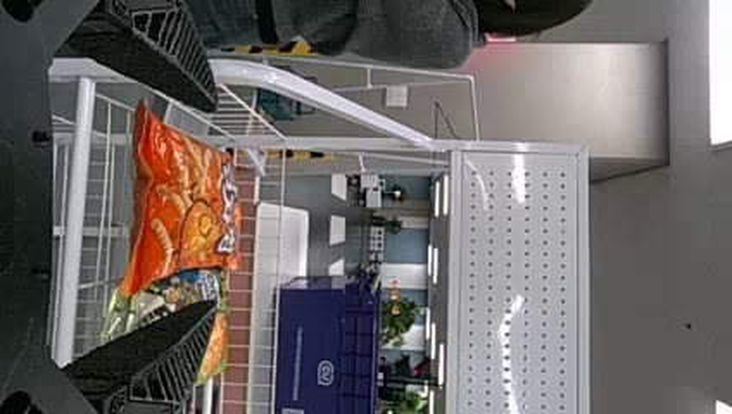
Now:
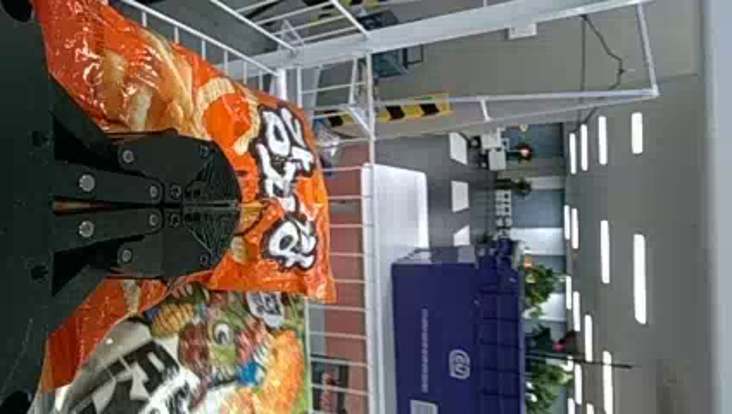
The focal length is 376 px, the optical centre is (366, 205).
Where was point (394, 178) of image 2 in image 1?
[282, 215]
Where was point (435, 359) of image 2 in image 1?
[306, 369]
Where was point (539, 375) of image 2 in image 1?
[399, 403]
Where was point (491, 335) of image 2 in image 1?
[351, 347]
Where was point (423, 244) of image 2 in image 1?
[302, 272]
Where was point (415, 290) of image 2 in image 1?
[294, 311]
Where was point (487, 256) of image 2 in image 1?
[353, 283]
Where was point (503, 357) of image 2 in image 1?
[360, 365]
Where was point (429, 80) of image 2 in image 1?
[317, 130]
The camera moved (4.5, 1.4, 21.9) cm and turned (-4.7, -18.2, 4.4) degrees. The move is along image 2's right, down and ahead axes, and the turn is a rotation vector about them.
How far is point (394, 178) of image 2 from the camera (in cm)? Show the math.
In image 1: (282, 215)
Lens distortion: small
Without the rotation = (282, 215) rotated by (4.7, 18.2, -4.4) degrees = (403, 186)
Disparity in x = 403 - 394 = 9 px, too small to triangulate
Depth by eye ≈ 109.4 cm
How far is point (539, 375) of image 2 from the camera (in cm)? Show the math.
In image 1: (399, 403)
Lens distortion: small
Without the rotation = (399, 403) rotated by (4.7, 18.2, -4.4) degrees = (538, 372)
Disparity in y = 372 - 375 = -3 px, too small to triangulate
Depth by eye ≈ 964.9 cm
